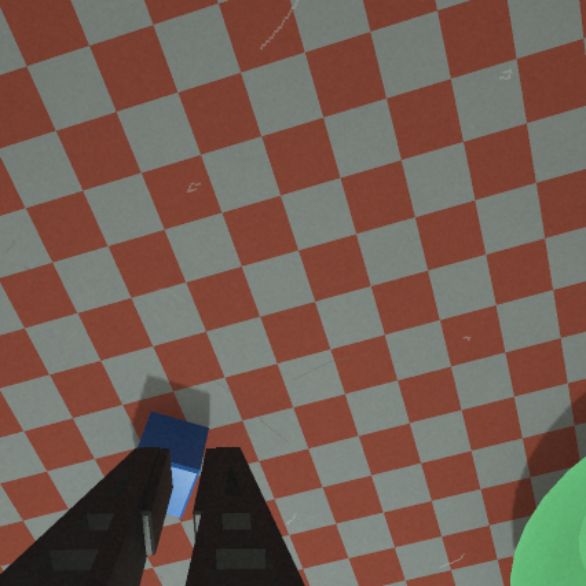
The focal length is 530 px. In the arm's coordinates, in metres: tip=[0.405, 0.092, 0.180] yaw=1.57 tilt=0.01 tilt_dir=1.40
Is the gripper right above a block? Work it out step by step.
Block: at (183, 454)
Spot straight below the gripper: (239, 253)
Gap right in the image ≈ -0.023 m
Gap up in the image ≈ -0.080 m
Image right, in the arm's axes = (cos(yaw), sin(yaw)) = (cos(1.57), sin(1.57)) = (0.001, 1.000)
Image up, in the arm's axes = (-sin(yaw), cos(yaw)) = (-1.000, 0.001)
Move = gap right × image right + gap up × image up = -0.023 × (0.001, 1.000) + (-0.080) × (-1.000, 0.001) = (0.080, -0.023) m
Goal = tip + move = (0.405, 0.092) + (0.080, -0.023) = (0.485, 0.069) m
Distance to move = √(0.080² + (-0.023)²) = 0.083 m
Lined up (within 0.02 m)? 0.083 ≥ 0.02, so no
